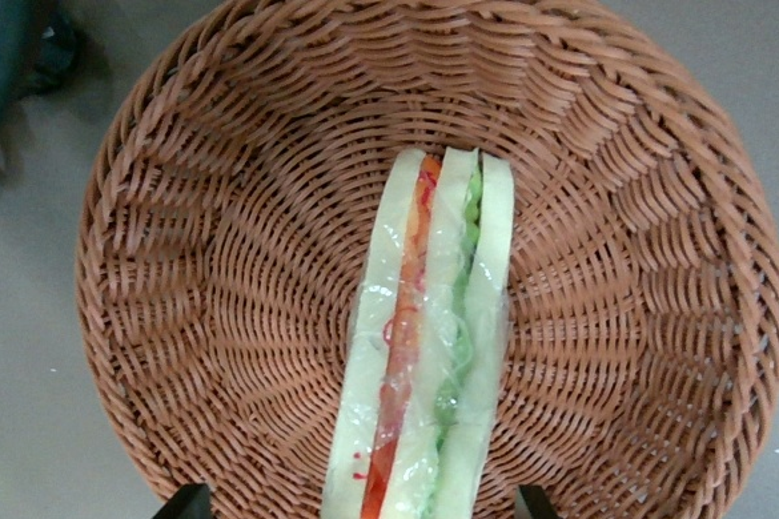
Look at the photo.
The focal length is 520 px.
Give me the in-plane correction for aiming the gripper at the sandwich.
(A) 18 millimeters right / 31 millimeters down (B) 18 millimeters right / 31 millimeters up
(B) 18 millimeters right / 31 millimeters up

The basket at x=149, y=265, left or right of the fingertips, and how much?
(A) 108 millimeters left (B) 108 millimeters right
(A) 108 millimeters left

How far in the gripper's pointing direction does the basket lie beyond the fingertips?
(A) 92 millimeters (B) 57 millimeters (C) 241 millimeters (D) 149 millimeters
(A) 92 millimeters

distance camera the sandwich
(A) 1362 millimeters (B) 171 millimeters (C) 341 millimeters (D) 682 millimeters
(B) 171 millimeters

